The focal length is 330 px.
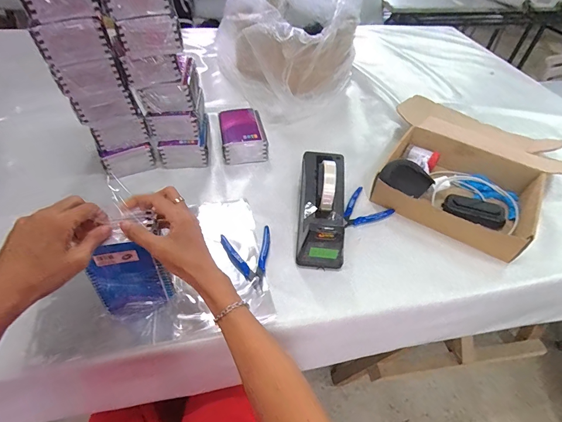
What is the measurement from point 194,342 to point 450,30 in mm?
1390

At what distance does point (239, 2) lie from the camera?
2.570ft

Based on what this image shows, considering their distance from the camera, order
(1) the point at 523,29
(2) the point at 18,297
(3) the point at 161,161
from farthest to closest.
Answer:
(1) the point at 523,29
(3) the point at 161,161
(2) the point at 18,297

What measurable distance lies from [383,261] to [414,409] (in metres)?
0.854

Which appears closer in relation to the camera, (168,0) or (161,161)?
(168,0)

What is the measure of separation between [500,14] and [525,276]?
1872mm

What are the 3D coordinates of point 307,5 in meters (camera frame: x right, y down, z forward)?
(0.069, -0.540, 0.856)

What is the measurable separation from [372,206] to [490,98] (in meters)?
0.615

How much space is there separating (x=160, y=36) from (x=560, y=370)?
1.643m

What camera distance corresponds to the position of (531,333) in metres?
1.038

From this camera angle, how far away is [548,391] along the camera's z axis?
1.134 m

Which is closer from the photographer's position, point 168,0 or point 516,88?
point 168,0

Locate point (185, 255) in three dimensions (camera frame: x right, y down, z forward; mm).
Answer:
(-113, 52, 382)

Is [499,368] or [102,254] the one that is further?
[499,368]

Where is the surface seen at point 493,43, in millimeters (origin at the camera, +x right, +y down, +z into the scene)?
(1453, -1144, 2227)

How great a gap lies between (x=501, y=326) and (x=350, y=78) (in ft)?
2.356

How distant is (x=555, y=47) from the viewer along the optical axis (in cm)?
206.2

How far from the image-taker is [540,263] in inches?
22.17

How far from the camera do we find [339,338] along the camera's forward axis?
522 millimetres

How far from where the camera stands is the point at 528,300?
0.602 m

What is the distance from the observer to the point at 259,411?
33.4 cm

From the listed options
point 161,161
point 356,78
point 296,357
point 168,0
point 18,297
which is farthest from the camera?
point 356,78

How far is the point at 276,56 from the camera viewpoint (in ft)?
2.334
